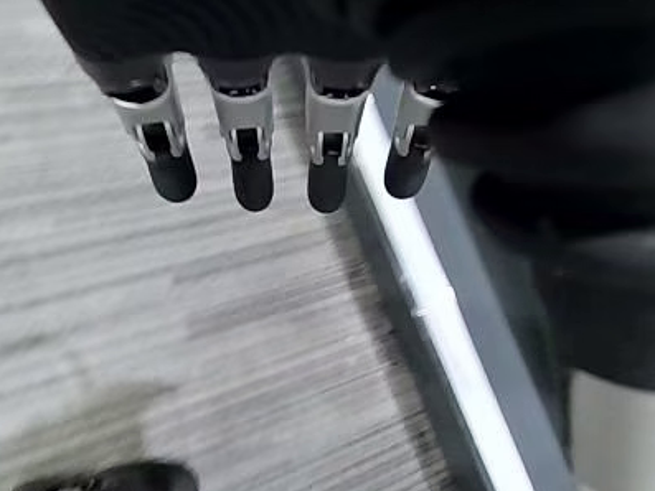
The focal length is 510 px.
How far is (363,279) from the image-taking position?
2.458 feet

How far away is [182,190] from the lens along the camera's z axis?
188mm

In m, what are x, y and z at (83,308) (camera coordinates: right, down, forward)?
(-0.287, 0.076, 0.601)

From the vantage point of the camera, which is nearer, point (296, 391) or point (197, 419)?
point (197, 419)

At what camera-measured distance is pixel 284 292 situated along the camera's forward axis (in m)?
0.70

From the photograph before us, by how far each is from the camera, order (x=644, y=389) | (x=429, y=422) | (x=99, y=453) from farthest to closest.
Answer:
(x=429, y=422) > (x=99, y=453) > (x=644, y=389)

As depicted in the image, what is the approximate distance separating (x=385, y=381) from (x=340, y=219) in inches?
9.60

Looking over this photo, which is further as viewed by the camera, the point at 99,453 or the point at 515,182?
the point at 99,453

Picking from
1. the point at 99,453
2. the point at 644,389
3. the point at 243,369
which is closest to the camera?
the point at 644,389

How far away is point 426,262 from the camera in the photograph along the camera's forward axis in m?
0.60

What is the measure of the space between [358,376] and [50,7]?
2.157ft

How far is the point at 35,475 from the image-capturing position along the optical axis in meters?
0.52

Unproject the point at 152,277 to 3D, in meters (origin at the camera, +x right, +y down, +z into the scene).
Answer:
(-0.218, 0.041, 0.642)

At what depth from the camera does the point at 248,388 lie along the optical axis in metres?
0.63

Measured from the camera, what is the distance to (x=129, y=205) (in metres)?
0.66

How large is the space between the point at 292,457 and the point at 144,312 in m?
0.26

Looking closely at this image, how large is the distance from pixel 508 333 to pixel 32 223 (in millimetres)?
581

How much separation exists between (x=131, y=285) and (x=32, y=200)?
150 millimetres

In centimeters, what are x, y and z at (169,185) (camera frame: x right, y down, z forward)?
(-5.4, -2.0, 18.2)

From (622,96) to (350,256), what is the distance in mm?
708

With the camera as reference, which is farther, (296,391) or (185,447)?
(296,391)

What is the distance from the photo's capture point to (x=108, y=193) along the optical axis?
65.9cm

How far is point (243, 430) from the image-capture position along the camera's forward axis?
614 millimetres
